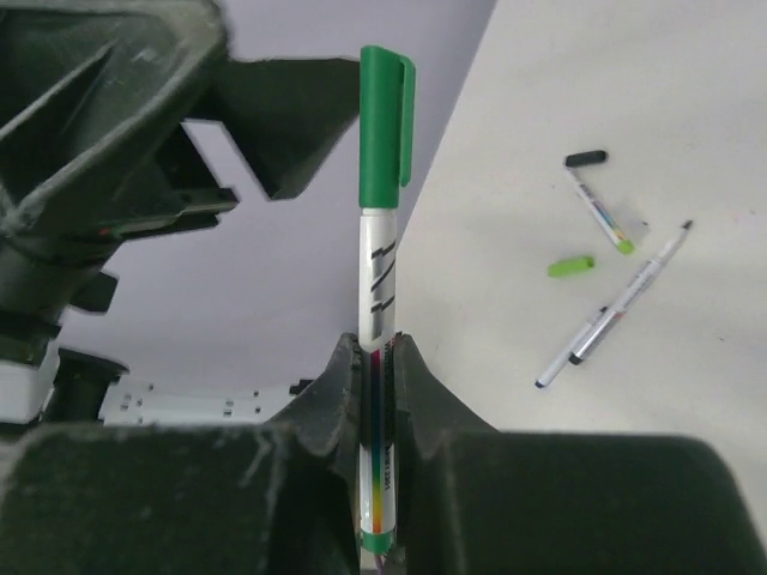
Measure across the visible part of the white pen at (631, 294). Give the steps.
Real size: about 13.5 cm
Edge pixels: (573, 364), (691, 222)
Size in the image = sqrt((691 - 573)^2 + (364 - 222)^2) = 185 px
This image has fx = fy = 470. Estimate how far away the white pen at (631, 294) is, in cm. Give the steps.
Distance from the camera = focal length * real size / size in the image = 470 * 13.5 / 185 = 34.3 cm
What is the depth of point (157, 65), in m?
0.118
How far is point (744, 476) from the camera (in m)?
0.258
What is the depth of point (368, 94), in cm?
11.9
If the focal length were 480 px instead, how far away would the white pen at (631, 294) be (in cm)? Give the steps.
Distance from the camera = focal length * real size / size in the image = 480 * 13.5 / 185 = 35.0 cm
